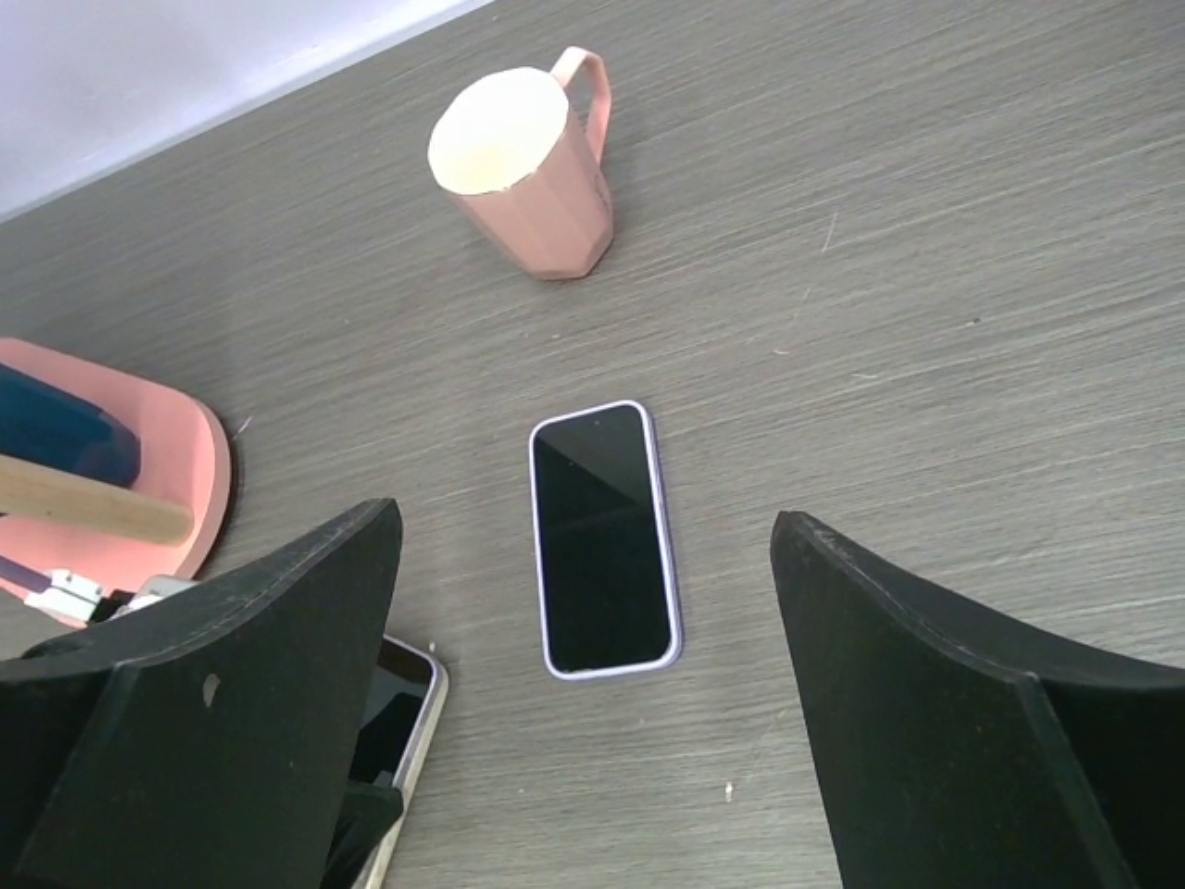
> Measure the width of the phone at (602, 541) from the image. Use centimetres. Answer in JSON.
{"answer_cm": 7.5}
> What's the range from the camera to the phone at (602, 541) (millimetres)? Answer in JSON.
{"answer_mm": 399}
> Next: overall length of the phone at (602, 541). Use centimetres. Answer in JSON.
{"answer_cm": 14.9}
